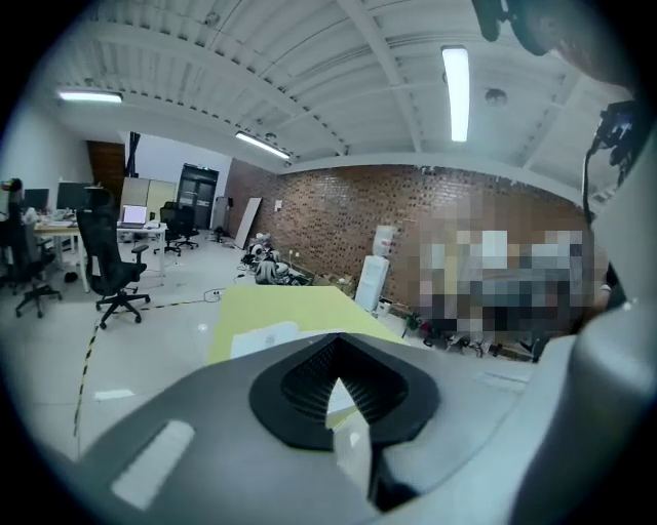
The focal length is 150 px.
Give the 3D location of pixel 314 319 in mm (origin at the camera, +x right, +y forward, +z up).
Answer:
(-65, 555, -222)

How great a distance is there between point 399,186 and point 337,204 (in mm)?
1240

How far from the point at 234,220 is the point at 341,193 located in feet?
17.331

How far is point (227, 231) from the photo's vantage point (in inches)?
244.18

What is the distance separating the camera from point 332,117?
6.595 ft

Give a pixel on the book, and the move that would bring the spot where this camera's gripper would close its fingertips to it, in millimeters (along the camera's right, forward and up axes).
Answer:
(265,337), offset (-188, 264, -157)

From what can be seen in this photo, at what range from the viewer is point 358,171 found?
2.733 meters

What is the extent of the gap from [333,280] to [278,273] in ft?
3.534

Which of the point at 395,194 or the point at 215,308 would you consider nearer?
the point at 215,308

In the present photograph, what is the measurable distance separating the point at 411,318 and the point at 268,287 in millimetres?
1867

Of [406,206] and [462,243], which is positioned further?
[406,206]

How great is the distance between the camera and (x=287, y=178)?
3958mm

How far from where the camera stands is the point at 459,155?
1.706 meters

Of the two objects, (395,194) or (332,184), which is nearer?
(395,194)

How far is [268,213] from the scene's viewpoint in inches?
174.03

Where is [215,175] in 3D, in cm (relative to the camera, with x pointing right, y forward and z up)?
(-515.4, 538.3, 372.9)

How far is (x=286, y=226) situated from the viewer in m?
3.892

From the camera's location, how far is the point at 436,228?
201.7 centimetres
